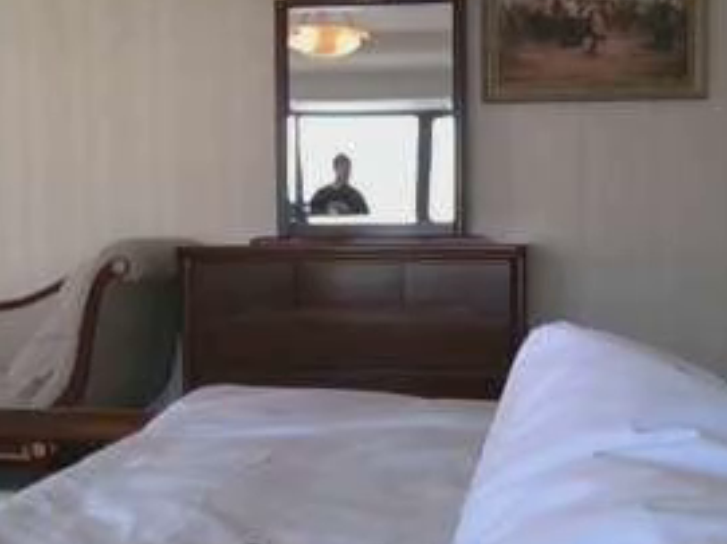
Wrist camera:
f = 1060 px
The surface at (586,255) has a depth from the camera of 3.74 meters.
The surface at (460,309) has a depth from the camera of 3.37 meters.
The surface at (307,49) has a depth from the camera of 3.86 meters.
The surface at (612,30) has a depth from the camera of 3.69 meters.
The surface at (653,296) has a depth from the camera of 3.70 meters.
